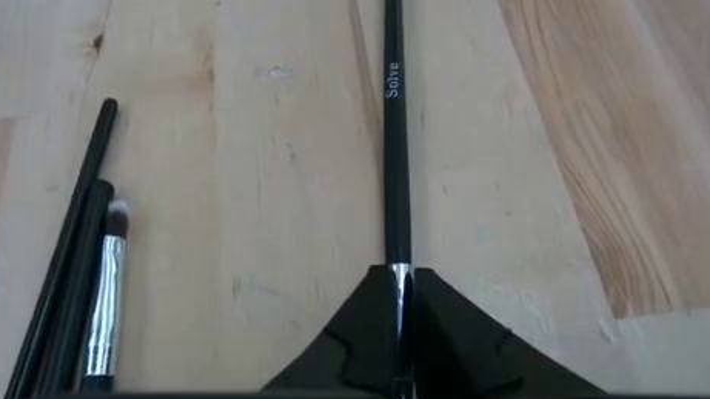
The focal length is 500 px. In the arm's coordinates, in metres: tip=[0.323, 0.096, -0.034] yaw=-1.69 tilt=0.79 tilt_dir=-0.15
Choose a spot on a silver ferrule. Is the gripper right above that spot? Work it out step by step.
Silver ferrule: at (102, 342)
Spot straight below the gripper: (402, 290)
Gap right in the picture ≈ -0.056 m
Gap up in the picture ≈ -0.014 m
Picture right, in the arm's axes = (cos(yaw), sin(yaw)) = (cos(-1.69), sin(-1.69)) = (-0.119, -0.993)
Picture up, in the arm's axes = (-sin(yaw), cos(yaw)) = (0.993, -0.119)
Move = gap right × picture right + gap up × picture up = -0.056 × (-0.119, -0.993) + (-0.014) × (0.993, -0.119) = (-0.007, 0.057) m
Target = tip + move = (0.323, 0.096) + (-0.007, 0.057) = (0.316, 0.153) m
Length of the move = √((-0.007)² + 0.057²) = 0.057 m
Lined up (within 0.02 m)? 0.057 ≥ 0.02, so no
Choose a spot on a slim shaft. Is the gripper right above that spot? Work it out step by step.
Slim shaft: at (396, 140)
Spot straight below the gripper: (402, 290)
Gap right in the picture ≈ -0.001 m
Gap up in the picture ≈ 0.028 m
Picture right, in the arm's axes = (cos(yaw), sin(yaw)) = (cos(-1.69), sin(-1.69)) = (-0.119, -0.993)
Picture up, in the arm's axes = (-sin(yaw), cos(yaw)) = (0.993, -0.119)
Move = gap right × picture right + gap up × picture up = -0.001 × (-0.119, -0.993) + 0.028 × (0.993, -0.119) = (0.028, -0.002) m
Target = tip + move = (0.323, 0.096) + (0.028, -0.002) = (0.351, 0.094) m
Length of the move = √(0.028² + (-0.002)²) = 0.028 m
Lined up (within 0.02 m)? 0.028 ≥ 0.02, so no
